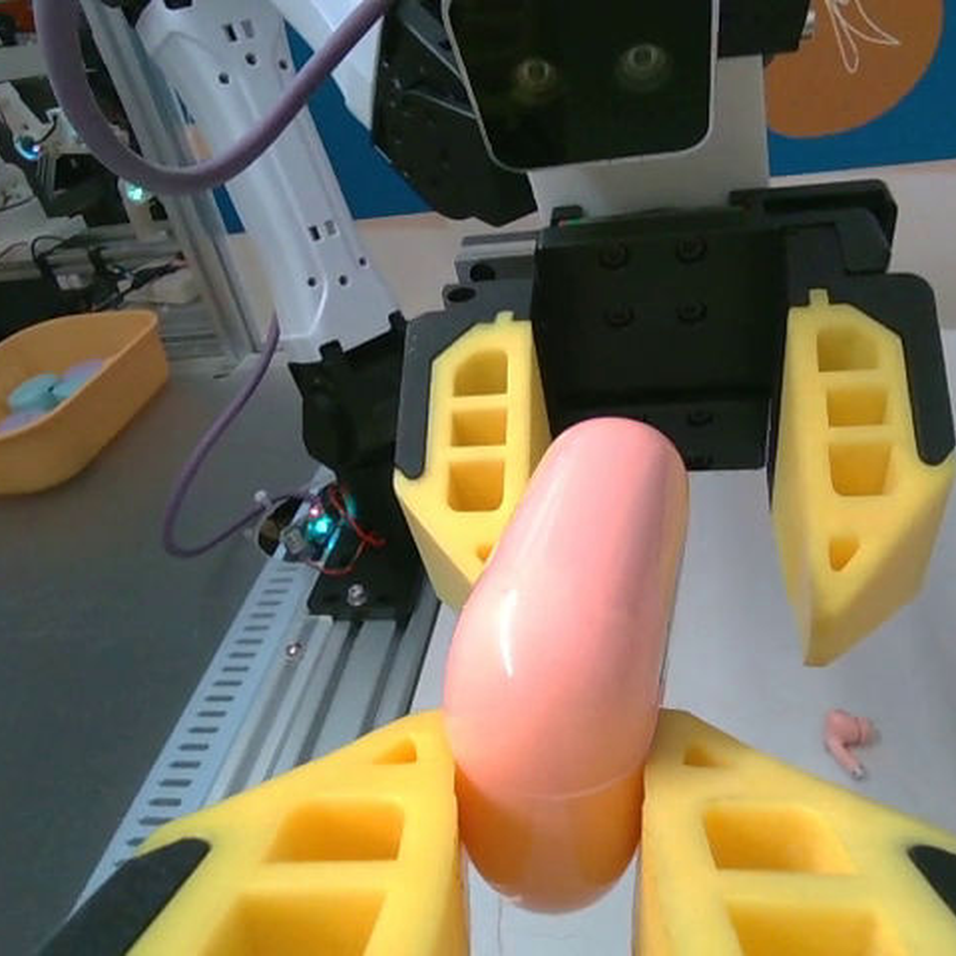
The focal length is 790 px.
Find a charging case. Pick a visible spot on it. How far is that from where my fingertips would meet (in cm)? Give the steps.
Where the fingertips would meet: at (555, 757), depth ≈ 9.4 cm
Charging case: at (568, 620), depth ≈ 7.2 cm
Ahead = object depth - fingertip depth = 7.2 - 9.4 = -2.2 cm
Right of the fingertips ≈ 0.1 cm
Down from the fingertips ≈ -2.1 cm
Straight-line distance = sqrt(ahead^2 + right^2 + down^2) = sqrt((-2.2)^2 + 0.1^2 + (-2.1)^2) = 3.0 cm
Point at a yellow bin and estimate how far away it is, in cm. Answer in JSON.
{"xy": [30, 399], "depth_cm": 74.9}
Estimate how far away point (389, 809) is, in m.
0.070
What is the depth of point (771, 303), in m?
0.167
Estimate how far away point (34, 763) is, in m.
0.432
